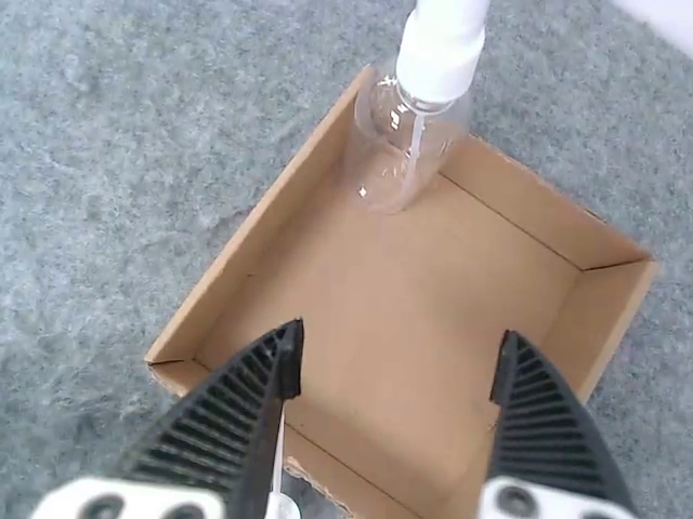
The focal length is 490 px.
Tell me how far into the scene the spot at (563, 87) sits, measured from the camera. (Unit: mm) Answer in JSON.

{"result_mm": 275}

How far from the camera would you say the spot at (678, 31) is (mm)? Answer in JSON.

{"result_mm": 281}

Depth estimate for the cardboard box at (433, 315), please. (Unit: mm) Answer in JSON.

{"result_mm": 244}

How far does the spot at (339, 465) lie from the point of view of this shot (mm)? Answer in JSON.

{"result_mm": 224}

how far away is the spot at (72, 114) from the camera in this shot
(Unit: mm) Answer in JSON.

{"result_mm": 245}

What's the camera's distance to the spot at (25, 115) (mm)? Answer in JSON.

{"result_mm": 243}

